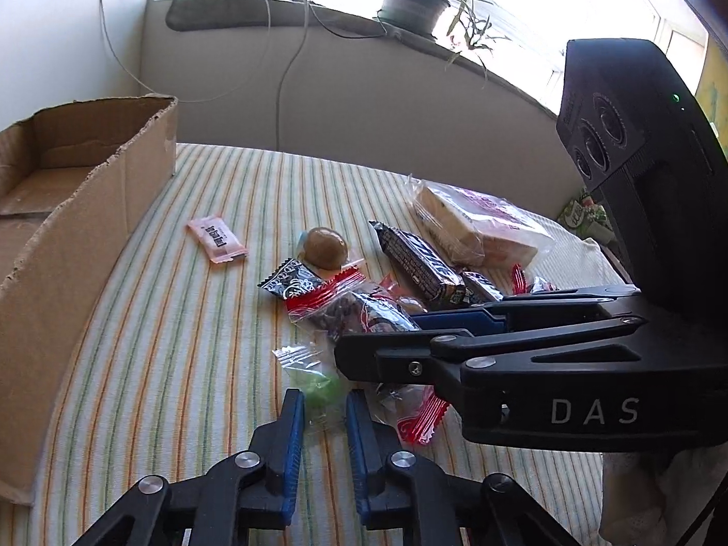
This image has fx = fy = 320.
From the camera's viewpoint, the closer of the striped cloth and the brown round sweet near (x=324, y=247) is the striped cloth.
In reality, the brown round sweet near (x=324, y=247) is 2.6 cm wide.
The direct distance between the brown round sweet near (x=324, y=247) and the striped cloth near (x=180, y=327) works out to 9.0 cm.
